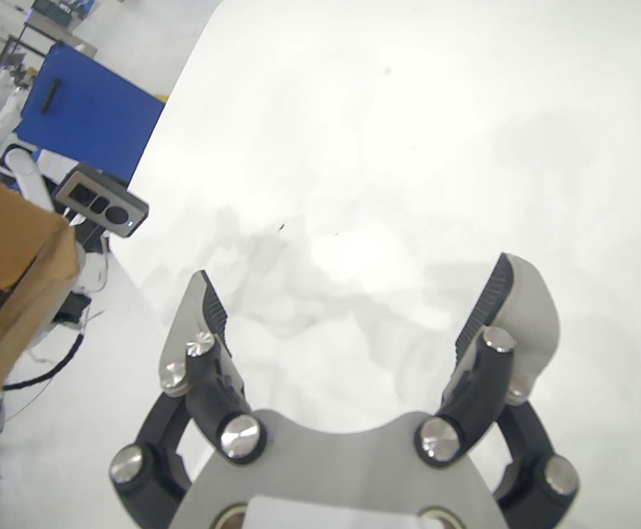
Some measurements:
Question: From where the camera is, is the spot at [90, 106] the more distant one compared to the spot at [148, 193]?
(A) Yes
(B) No
Answer: A

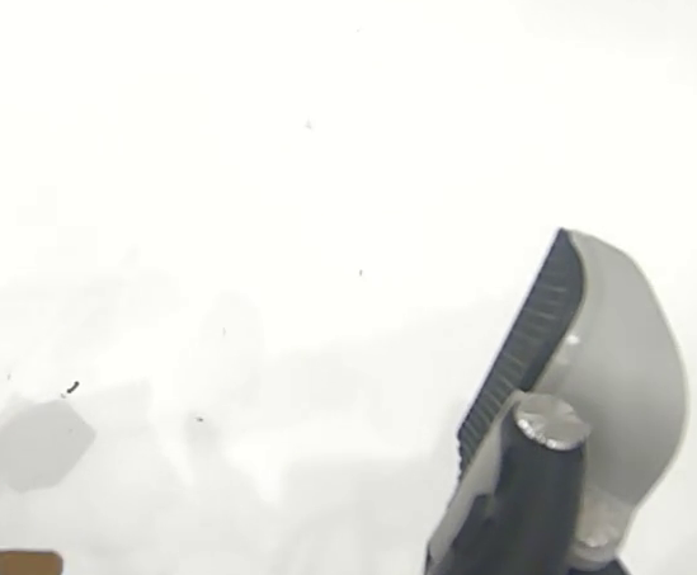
Question: From where the camera is, is the spot at [100, 202] the more distant one compared to the spot at [483, 315]?
(A) Yes
(B) No
Answer: A

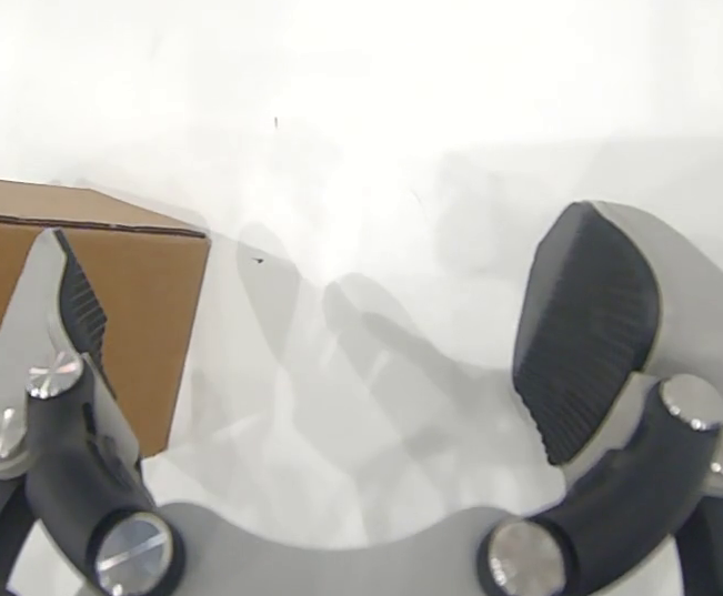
Question: From where the camera is, is the spot at [428, 448] the more distant one compared to the spot at [34, 553]?
(A) No
(B) Yes
Answer: A

